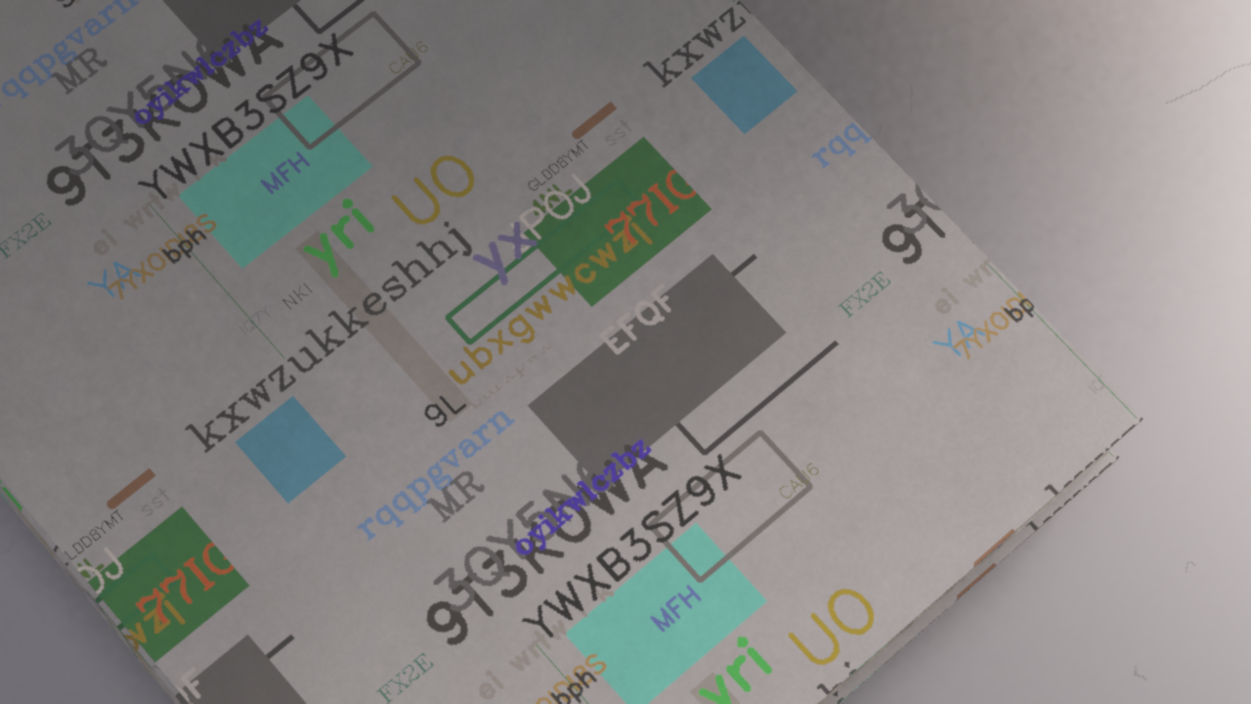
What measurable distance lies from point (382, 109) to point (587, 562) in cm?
9.9

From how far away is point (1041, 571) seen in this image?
0.566 m

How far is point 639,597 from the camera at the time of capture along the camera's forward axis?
536 mm

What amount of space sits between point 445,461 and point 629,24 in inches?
3.76

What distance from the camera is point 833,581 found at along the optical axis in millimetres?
538

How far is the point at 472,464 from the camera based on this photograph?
1.783 feet

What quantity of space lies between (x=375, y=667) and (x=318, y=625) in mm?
13

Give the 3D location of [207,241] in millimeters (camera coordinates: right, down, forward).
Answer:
(-79, -21, 557)

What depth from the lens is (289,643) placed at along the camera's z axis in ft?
1.745

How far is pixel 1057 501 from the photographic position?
56.9 cm

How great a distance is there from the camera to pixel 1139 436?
57.5cm

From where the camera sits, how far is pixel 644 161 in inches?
22.19

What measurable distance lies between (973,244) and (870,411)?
39mm

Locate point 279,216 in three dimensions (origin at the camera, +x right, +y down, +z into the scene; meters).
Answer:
(-0.066, -0.026, 0.559)

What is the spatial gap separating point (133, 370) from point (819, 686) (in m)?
0.141

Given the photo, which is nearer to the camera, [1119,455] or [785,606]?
[785,606]

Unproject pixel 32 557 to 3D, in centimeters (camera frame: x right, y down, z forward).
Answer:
(-11.4, 4.0, 56.3)

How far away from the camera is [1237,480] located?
1.878 feet

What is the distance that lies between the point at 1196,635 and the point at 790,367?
3.73 inches
